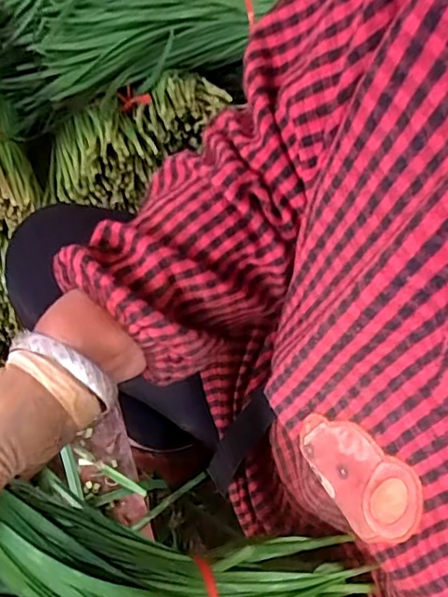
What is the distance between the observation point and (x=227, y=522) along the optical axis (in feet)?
2.44

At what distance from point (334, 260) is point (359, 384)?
60 millimetres

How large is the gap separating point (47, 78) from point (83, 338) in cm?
44.1

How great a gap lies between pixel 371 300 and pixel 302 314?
0.270ft

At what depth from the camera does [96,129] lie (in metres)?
0.62

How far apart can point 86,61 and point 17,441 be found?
1.625 ft

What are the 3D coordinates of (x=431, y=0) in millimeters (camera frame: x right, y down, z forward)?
(67, -93, 205)

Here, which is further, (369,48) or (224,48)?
(224,48)

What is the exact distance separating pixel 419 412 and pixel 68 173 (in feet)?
1.58

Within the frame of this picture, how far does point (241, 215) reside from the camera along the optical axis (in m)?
0.34

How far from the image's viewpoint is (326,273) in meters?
0.28

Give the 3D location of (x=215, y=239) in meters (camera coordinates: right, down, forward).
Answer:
(-0.006, -0.031, 0.335)

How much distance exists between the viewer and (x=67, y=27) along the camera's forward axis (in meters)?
0.64

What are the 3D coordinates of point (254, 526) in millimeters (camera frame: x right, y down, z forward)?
(26, 196, 447)

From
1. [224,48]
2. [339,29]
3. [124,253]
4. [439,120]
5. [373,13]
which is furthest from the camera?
[224,48]

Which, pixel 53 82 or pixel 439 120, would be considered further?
pixel 53 82

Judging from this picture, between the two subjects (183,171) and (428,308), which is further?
(183,171)

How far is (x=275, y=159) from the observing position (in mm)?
332

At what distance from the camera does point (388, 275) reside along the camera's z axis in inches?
8.44

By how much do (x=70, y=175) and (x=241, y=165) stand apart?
0.33 m

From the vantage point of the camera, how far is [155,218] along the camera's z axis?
0.34m

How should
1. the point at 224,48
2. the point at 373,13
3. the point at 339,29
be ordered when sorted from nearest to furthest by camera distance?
1. the point at 373,13
2. the point at 339,29
3. the point at 224,48

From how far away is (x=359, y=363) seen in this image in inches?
10.11
